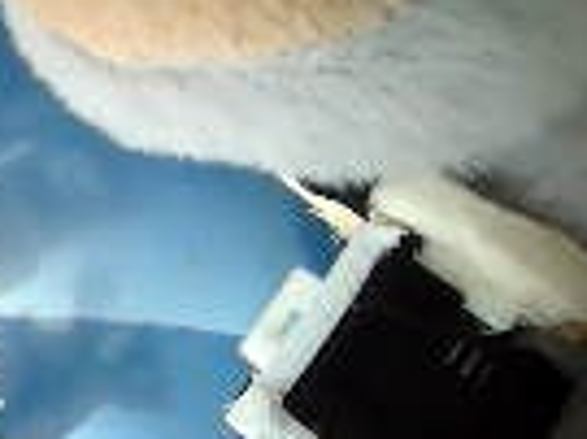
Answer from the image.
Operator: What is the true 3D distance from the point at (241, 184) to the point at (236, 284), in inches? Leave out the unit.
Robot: 1.1
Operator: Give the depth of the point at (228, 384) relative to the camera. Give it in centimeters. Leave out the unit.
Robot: 10.3
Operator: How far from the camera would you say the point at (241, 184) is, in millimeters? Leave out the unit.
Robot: 86
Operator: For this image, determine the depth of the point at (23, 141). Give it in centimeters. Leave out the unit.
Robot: 7.8
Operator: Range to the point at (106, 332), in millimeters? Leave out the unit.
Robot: 96
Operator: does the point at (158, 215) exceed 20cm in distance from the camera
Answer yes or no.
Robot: No
